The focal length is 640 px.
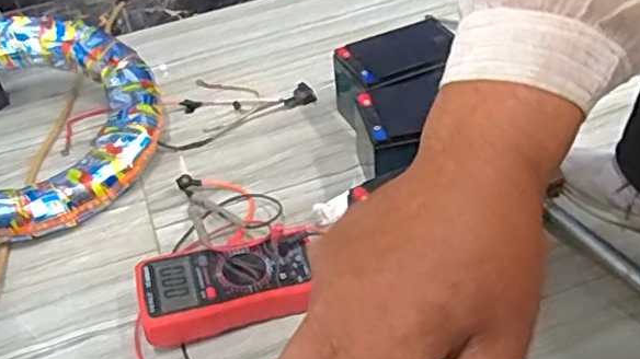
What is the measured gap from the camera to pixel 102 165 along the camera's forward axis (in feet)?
2.66

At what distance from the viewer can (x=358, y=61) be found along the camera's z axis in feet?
2.83

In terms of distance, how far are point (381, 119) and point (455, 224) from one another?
0.52 metres

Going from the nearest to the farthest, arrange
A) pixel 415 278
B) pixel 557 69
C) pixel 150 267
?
pixel 415 278 → pixel 557 69 → pixel 150 267

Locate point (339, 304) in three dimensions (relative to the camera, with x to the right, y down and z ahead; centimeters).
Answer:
(0.7, 4.5, 22.8)

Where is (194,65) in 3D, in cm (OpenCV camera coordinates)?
(-21.6, -19.7, 109.4)

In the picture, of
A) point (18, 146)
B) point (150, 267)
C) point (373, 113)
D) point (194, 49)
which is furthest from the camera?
point (194, 49)

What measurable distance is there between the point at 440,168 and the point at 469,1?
3.29 inches

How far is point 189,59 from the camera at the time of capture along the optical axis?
3.632 ft

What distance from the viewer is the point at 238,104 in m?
0.98

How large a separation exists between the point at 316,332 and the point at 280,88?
2.633 feet

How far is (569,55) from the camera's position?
0.26m

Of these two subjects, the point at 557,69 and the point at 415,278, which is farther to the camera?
the point at 557,69

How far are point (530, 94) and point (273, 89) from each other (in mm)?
780

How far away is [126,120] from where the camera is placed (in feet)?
2.83

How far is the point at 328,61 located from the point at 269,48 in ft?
0.41

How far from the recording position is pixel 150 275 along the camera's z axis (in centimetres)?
66.1

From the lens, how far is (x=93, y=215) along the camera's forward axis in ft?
2.66

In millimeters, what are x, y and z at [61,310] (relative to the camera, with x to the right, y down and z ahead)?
(-293, 149, 707)

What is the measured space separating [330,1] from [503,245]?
3.497ft

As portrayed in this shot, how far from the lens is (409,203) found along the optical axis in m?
0.25

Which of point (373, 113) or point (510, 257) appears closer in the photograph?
point (510, 257)

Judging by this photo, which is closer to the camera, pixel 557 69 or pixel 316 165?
pixel 557 69
